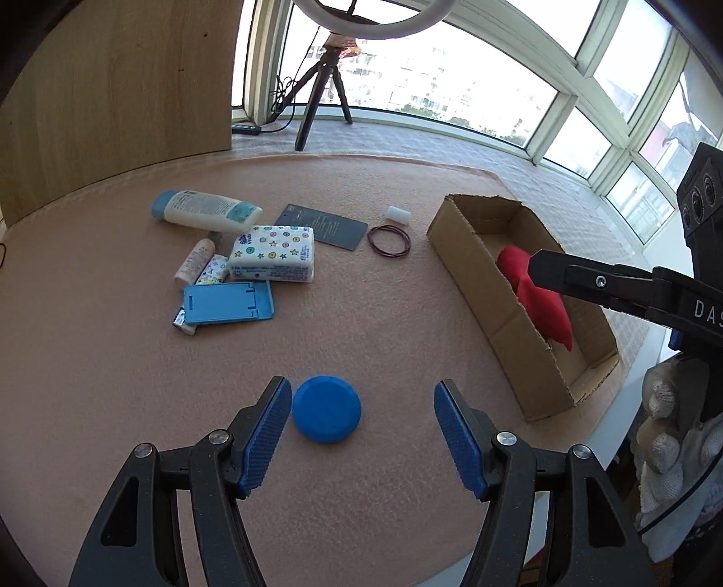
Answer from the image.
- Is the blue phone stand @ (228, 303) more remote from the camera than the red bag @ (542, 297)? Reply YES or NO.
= NO.
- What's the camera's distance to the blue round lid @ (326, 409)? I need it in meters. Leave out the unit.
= 0.185
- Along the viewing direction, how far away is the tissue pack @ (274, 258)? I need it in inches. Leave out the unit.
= 8.8
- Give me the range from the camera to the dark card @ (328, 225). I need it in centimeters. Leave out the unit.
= 30.1
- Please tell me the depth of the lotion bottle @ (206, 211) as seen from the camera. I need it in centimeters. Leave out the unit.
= 22.4
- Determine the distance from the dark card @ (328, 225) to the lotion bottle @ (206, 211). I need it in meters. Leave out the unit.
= 0.135
